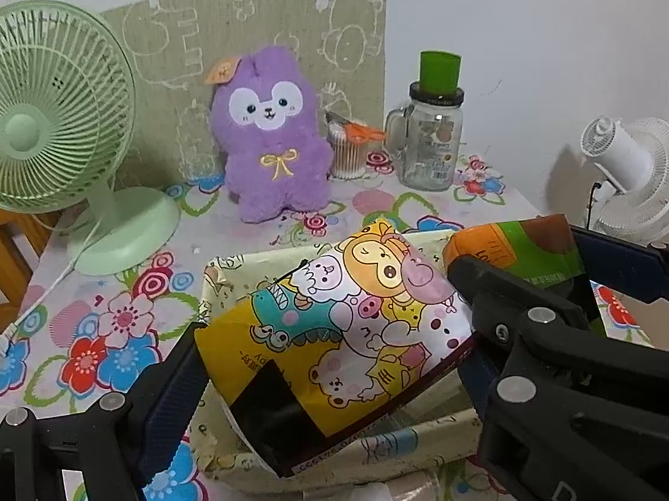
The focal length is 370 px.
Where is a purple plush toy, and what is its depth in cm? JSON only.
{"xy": [265, 105], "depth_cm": 41.9}
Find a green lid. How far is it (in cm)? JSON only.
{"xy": [437, 65], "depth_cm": 40.2}
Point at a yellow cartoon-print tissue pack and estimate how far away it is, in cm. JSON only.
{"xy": [325, 349], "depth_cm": 9.6}
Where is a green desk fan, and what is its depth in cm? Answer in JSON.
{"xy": [37, 92], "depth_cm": 21.2}
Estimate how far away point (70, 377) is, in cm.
27.0
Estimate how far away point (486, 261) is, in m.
0.112
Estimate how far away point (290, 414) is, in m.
0.086
